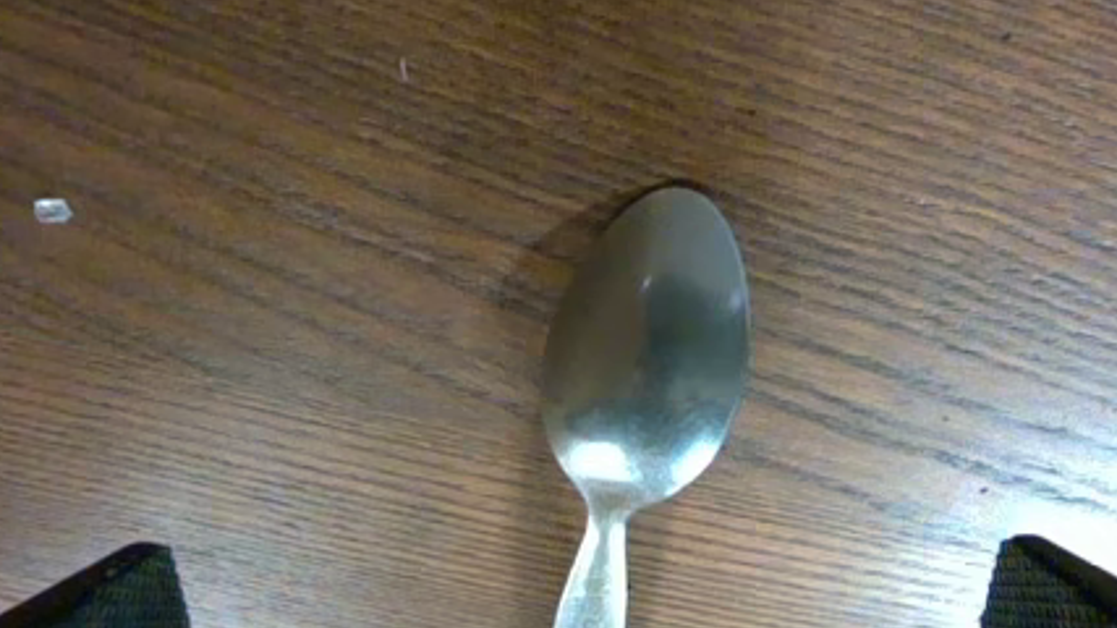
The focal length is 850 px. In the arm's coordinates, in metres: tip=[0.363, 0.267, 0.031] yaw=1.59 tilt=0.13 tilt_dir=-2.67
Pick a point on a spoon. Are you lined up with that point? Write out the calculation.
Spoon: at (644, 362)
Where the gripper would land: (595, 467)
Gap right in the image ≈ 0.006 m
Gap up in the image ≈ 0.015 m
Image right, in the arm's axes = (cos(yaw), sin(yaw)) = (cos(1.59), sin(1.59)) = (-0.019, 1.000)
Image up, in the arm's axes = (-sin(yaw), cos(yaw)) = (-1.000, -0.019)
Move = gap right × image right + gap up × image up = 0.006 × (-0.019, 1.000) + 0.015 × (-1.000, -0.019) = (-0.015, 0.006) m
Goal = tip + move = (0.363, 0.267) + (-0.015, 0.006) = (0.348, 0.273) m
Distance to move = √((-0.015)² + 0.006²) = 0.016 m
Lined up (within 0.02 m)? 0.016 < 0.02, so yes
